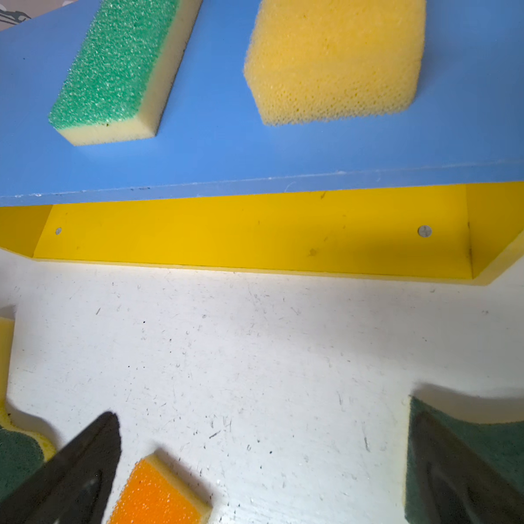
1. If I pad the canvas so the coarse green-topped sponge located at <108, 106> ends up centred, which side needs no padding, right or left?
right
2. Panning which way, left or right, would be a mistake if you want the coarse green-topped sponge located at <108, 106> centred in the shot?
right
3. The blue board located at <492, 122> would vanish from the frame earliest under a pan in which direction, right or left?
left
